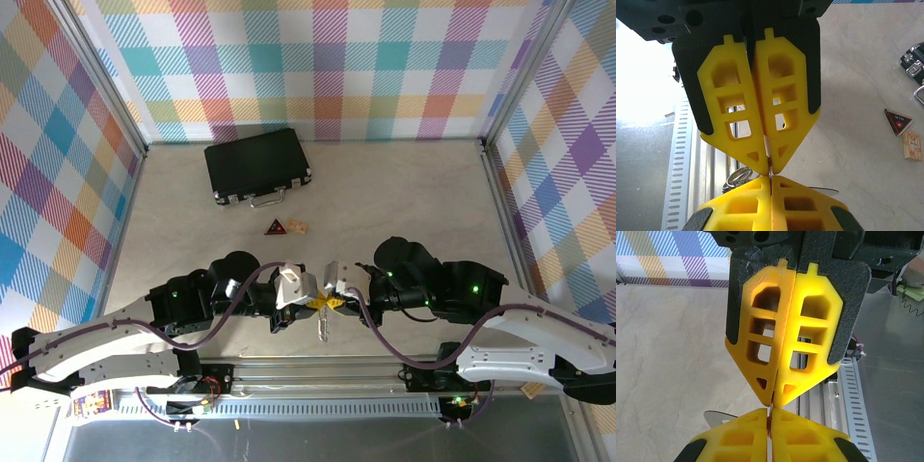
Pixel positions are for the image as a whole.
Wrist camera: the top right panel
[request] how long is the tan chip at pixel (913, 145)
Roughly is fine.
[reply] End to end, the tan chip at pixel (913, 145) spans about 6 centimetres.
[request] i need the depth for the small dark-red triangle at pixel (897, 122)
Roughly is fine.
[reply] The small dark-red triangle at pixel (897, 122) is at a depth of 43 centimetres.
